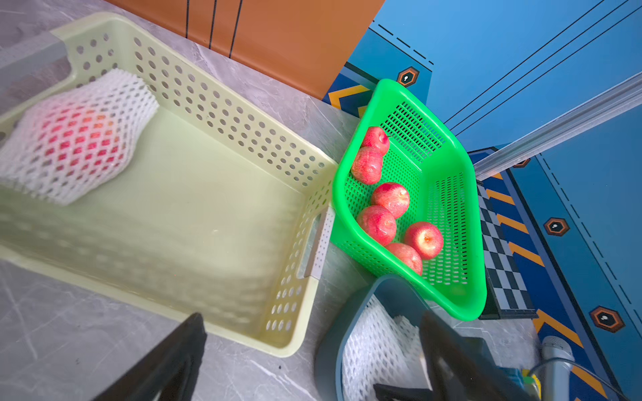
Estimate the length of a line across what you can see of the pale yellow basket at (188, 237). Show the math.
Actual span ~ 22.2 cm
Opposite edges: (115, 298), (196, 67)
Span in pixels = sqrt((196 - 115)**2 + (298 - 67)**2) = 245 px
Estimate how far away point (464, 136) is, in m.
0.630
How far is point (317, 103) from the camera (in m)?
0.467
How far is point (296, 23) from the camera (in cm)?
38.1
